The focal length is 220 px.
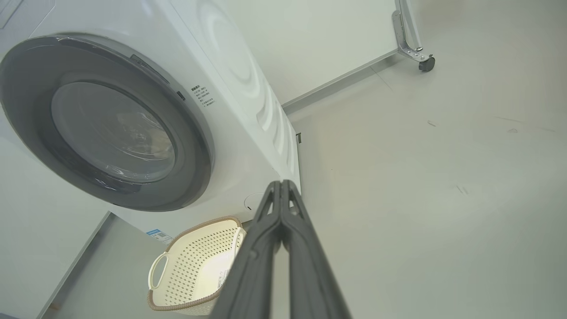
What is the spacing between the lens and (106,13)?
31.8 centimetres

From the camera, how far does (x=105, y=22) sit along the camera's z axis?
32.5 cm
